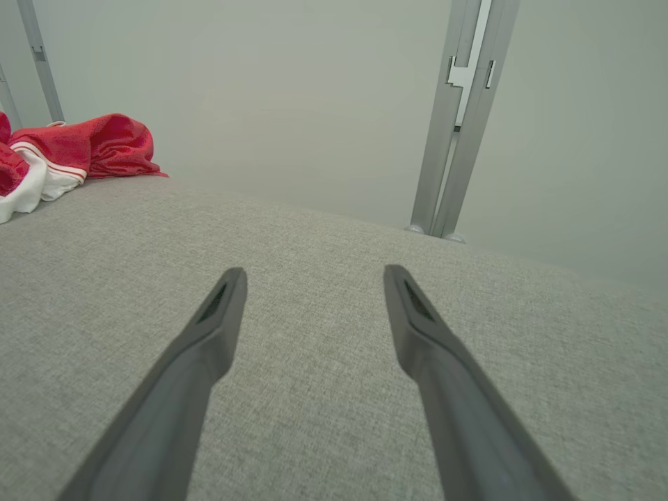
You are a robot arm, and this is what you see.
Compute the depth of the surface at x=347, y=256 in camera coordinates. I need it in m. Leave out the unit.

0.257

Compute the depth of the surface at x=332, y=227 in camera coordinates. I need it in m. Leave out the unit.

0.307

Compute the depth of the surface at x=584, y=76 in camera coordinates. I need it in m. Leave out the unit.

0.444

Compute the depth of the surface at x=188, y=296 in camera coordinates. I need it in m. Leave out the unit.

0.198

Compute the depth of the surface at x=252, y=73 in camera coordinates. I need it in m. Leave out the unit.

0.606

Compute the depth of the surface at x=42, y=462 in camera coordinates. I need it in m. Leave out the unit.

0.114

